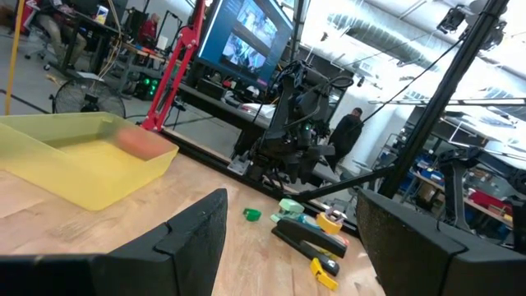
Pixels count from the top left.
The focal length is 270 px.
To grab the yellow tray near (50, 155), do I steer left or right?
Hmm, left.
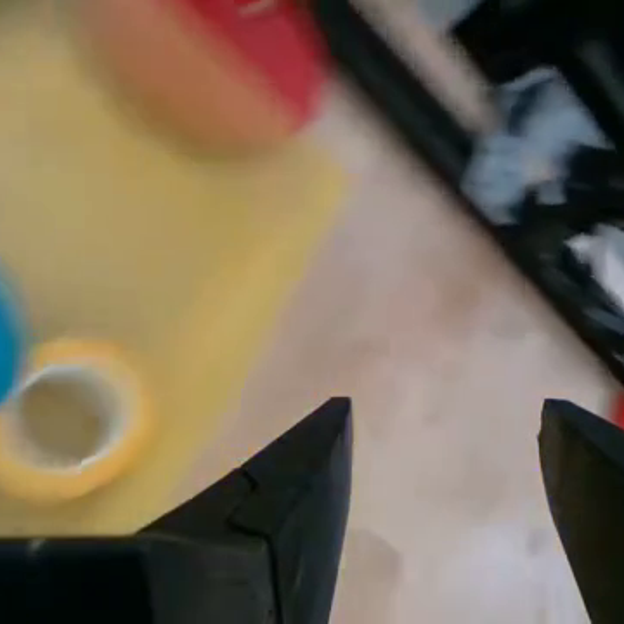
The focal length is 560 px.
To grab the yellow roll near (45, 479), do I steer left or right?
Hmm, left.
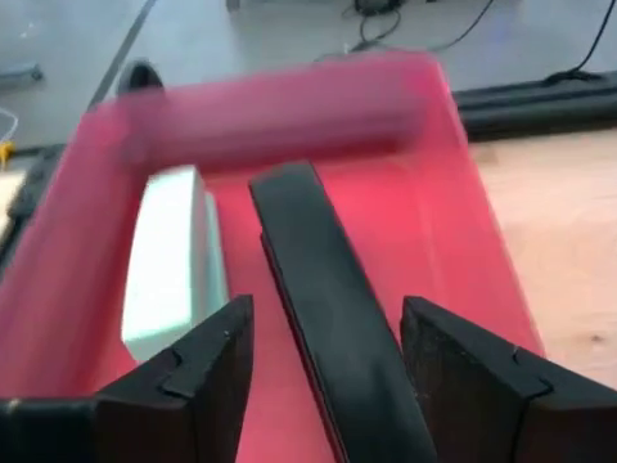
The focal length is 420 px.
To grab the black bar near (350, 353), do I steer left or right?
Hmm, right.
